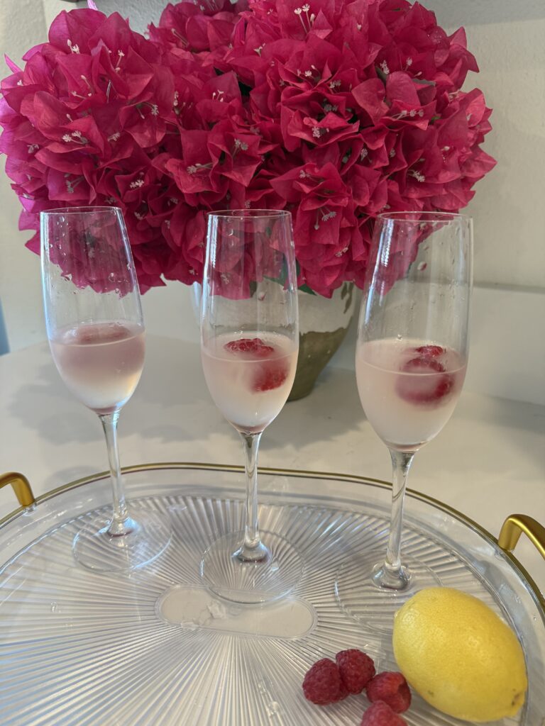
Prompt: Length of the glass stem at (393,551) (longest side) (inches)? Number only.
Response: 3.0

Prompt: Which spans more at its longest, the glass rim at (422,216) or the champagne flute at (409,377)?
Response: champagne flute

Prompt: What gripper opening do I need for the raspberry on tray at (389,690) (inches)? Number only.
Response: 0.8

